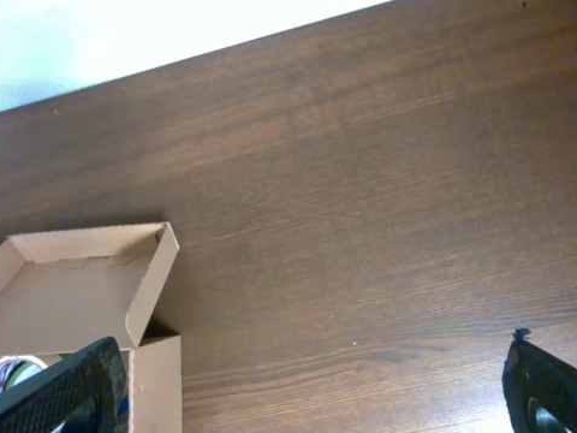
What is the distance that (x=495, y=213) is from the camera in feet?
1.387

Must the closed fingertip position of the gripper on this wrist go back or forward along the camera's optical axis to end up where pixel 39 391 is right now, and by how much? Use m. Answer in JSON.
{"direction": "back", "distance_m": 0.024}

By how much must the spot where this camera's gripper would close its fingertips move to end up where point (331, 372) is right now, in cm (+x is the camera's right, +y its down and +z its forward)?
(4.1, 13.6, 33.0)

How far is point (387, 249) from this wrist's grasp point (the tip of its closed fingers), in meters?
0.358

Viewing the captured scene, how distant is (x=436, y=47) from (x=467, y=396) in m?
0.404

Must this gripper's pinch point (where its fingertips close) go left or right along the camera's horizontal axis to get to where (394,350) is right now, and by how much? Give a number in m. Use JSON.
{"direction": "right", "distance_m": 0.110}

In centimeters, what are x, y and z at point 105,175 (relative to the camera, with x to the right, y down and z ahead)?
(-23.1, -5.3, 50.9)

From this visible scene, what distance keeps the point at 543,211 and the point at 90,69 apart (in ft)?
1.872

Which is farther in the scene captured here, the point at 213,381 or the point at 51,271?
the point at 51,271

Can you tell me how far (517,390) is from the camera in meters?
0.085

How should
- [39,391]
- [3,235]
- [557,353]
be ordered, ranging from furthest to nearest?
[3,235] > [557,353] > [39,391]

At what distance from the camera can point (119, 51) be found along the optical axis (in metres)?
0.484

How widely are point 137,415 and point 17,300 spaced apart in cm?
19.9

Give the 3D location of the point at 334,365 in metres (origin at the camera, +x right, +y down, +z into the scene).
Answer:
(0.052, 0.163, 0.426)

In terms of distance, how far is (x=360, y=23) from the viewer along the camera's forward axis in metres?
0.487

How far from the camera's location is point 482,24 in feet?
1.512

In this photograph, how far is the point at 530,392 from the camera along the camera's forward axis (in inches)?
3.14

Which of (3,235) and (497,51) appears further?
(3,235)

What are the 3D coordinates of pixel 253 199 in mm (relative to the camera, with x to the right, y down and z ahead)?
(-41, -21, 472)

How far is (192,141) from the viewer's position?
0.497 m

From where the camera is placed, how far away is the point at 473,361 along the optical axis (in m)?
0.402

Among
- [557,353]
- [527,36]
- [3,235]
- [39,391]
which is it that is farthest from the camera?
[3,235]

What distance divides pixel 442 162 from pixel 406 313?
0.581ft

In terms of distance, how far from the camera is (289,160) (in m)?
0.472

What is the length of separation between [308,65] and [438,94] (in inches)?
6.45

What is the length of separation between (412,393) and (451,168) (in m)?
0.253
